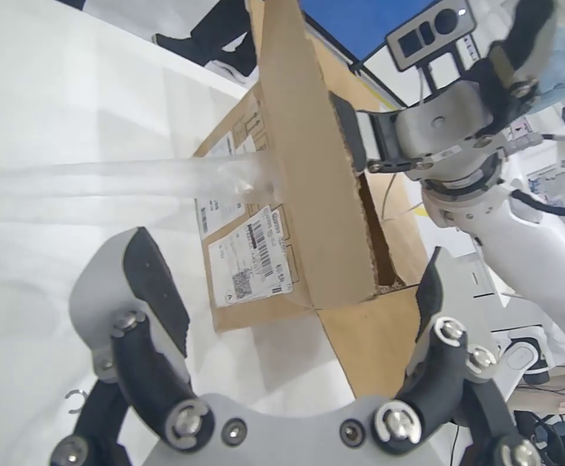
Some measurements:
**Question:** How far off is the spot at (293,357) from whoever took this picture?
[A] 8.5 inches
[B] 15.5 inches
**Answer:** [B] 15.5 inches

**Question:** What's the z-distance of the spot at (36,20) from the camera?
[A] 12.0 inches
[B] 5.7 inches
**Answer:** [A] 12.0 inches

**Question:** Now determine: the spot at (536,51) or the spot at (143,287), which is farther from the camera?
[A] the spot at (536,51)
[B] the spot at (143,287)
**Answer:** [A] the spot at (536,51)

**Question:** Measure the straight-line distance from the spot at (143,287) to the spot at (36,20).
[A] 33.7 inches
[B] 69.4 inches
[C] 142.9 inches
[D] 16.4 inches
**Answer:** [D] 16.4 inches

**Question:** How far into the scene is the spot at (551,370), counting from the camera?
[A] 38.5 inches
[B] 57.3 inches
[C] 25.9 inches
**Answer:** [B] 57.3 inches

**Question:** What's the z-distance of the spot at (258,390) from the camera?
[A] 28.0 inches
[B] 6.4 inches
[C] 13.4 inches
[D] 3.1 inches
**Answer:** [C] 13.4 inches

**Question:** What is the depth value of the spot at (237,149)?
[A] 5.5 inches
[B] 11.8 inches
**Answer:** [B] 11.8 inches

